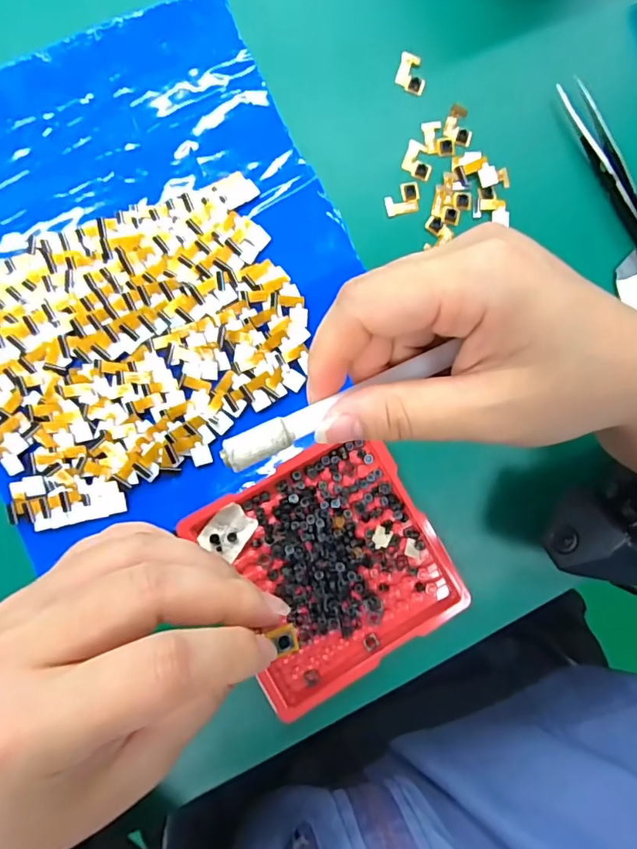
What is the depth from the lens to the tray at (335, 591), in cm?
23.2
